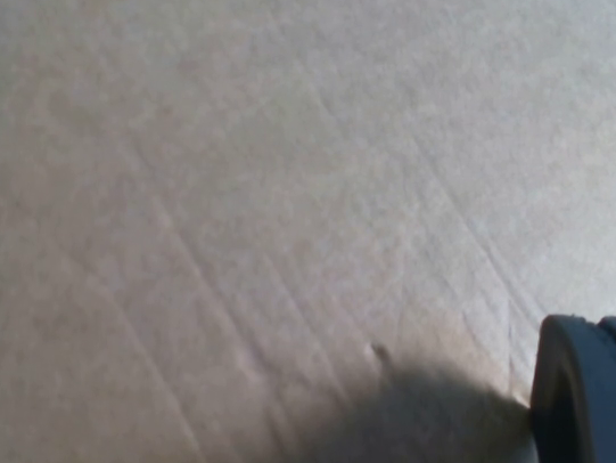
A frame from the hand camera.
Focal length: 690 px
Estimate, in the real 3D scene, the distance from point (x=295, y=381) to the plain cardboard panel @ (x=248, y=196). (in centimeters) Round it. around 3 centimeters
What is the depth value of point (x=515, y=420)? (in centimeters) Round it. around 12 centimeters
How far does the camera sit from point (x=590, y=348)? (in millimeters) around 102 millimeters
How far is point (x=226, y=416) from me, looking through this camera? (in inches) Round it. around 4 inches
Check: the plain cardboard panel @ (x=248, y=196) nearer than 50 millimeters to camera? no
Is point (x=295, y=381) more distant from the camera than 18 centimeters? no
